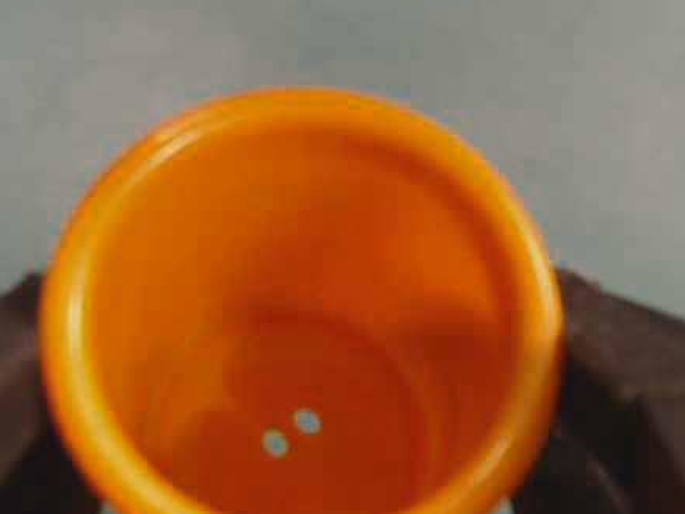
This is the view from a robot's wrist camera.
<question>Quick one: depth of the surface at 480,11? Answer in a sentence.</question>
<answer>I'd say 12.8in.</answer>
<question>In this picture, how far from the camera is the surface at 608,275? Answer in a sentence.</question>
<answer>It's roughly 11.3in from the lens.</answer>
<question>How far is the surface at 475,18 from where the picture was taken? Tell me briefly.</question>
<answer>Around 12.7in.</answer>
